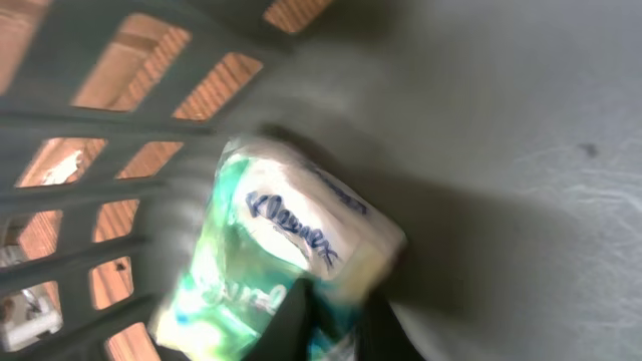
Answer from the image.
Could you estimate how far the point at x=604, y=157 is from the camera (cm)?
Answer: Approximately 7 centimetres
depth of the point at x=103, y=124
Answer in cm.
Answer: Approximately 8 centimetres
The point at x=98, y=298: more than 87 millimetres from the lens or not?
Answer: Yes
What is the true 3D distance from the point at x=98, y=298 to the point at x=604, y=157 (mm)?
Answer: Approximately 157 millimetres
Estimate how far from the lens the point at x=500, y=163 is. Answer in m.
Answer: Approximately 0.08 metres
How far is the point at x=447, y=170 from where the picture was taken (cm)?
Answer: Approximately 9 centimetres
